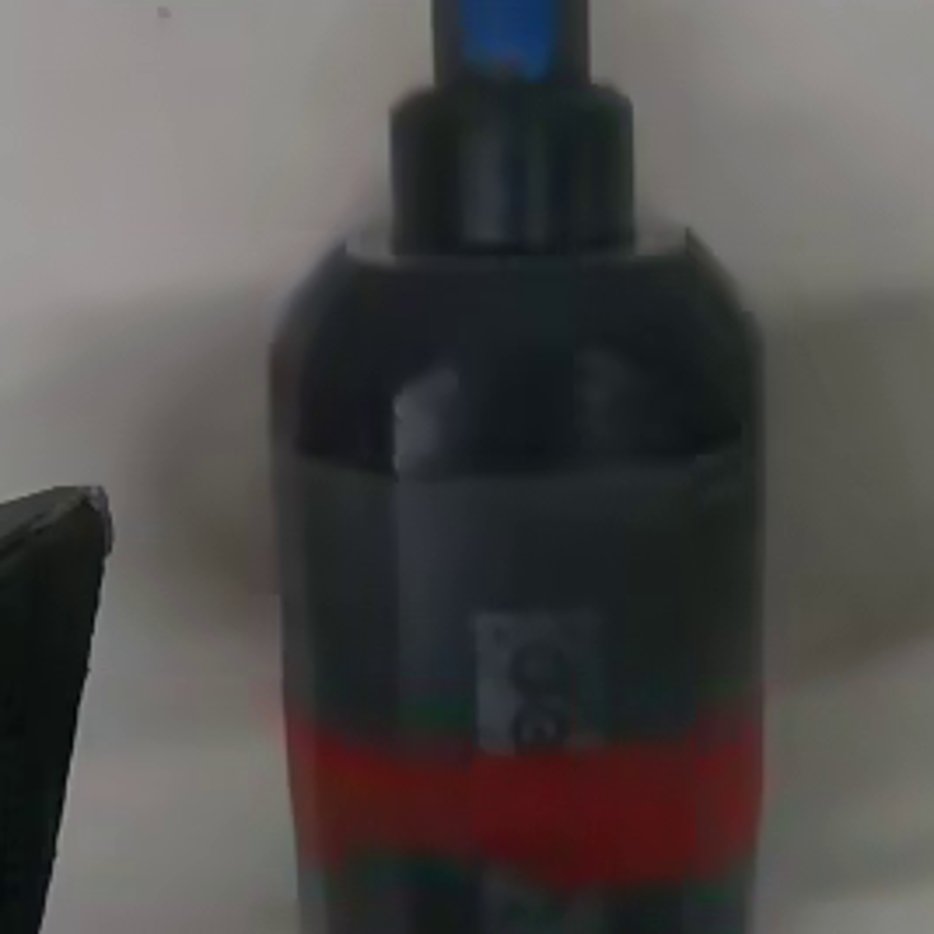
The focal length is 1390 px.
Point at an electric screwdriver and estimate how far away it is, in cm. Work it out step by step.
Location: (522, 578)
Edges: (278, 546), (760, 533)
Size in the image = sqrt((760 - 278)**2 + (546 - 533)**2) = 482 px
True size ~ 3.4 cm
Distance from the camera = focal length * true size / size in the image = 1390 * 3.4 / 482 = 9.8 cm
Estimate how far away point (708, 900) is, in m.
0.10
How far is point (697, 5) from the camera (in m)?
0.10
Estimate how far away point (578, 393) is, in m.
0.09
